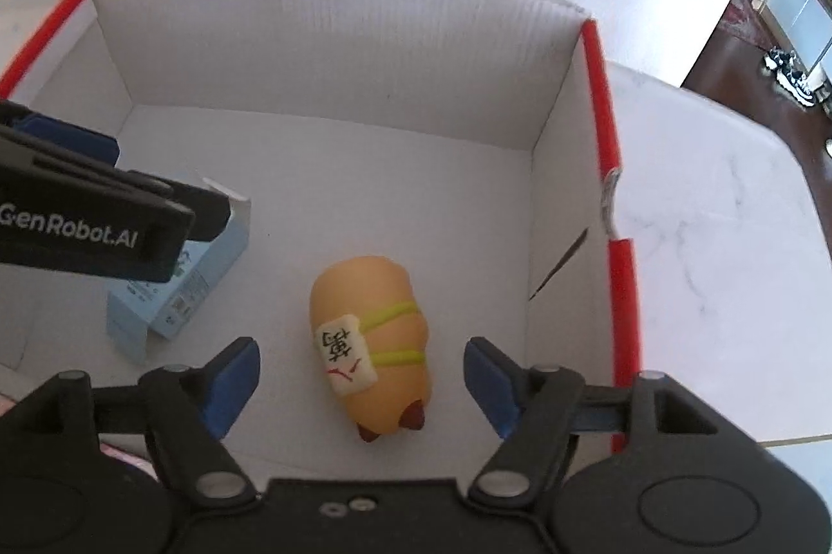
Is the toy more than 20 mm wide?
yes
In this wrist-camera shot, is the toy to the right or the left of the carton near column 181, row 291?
right
